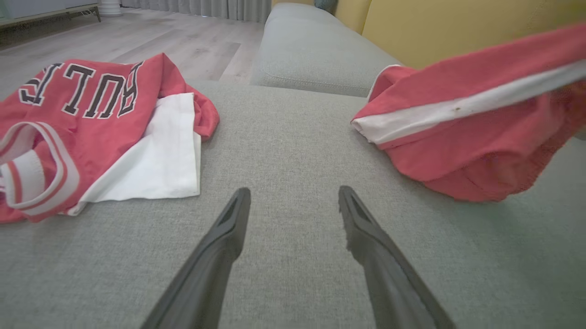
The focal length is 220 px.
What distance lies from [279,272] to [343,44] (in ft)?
2.936

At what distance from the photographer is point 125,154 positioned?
0.680 feet

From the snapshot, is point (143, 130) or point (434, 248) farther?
point (143, 130)

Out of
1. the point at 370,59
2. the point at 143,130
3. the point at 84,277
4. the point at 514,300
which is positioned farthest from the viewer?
the point at 370,59

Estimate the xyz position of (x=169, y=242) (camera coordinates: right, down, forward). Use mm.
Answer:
(-92, 51, 166)

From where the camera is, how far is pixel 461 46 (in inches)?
25.00

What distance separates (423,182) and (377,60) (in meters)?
0.659

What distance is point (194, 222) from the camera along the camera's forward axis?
17.8 cm

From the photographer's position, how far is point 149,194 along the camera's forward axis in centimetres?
18.8

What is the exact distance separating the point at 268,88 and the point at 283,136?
17.0 cm

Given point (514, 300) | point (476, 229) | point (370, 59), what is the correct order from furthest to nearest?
point (370, 59) > point (476, 229) > point (514, 300)

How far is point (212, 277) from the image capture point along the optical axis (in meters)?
0.066

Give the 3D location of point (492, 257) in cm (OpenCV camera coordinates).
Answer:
(17.5, 7.3, 18.9)

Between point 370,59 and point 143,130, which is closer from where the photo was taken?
point 143,130

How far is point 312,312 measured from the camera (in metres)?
0.147

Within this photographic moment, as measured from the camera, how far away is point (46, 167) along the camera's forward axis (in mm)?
151

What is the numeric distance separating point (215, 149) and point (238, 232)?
0.178m

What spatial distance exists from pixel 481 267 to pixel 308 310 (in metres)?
0.152

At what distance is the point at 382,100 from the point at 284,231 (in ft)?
0.576

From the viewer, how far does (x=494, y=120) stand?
16.8 centimetres

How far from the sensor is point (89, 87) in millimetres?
239

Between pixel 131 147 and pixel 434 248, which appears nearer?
pixel 434 248

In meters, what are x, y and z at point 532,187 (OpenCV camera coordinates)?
(0.296, 0.017, 0.262)
